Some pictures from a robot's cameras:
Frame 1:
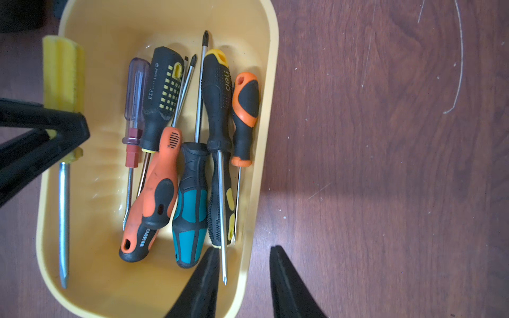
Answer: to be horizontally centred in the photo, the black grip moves right.
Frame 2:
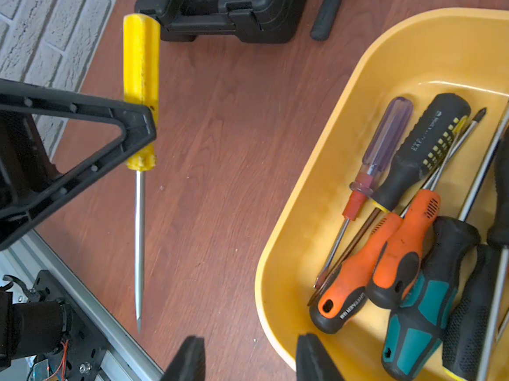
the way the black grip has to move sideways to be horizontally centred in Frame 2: left.
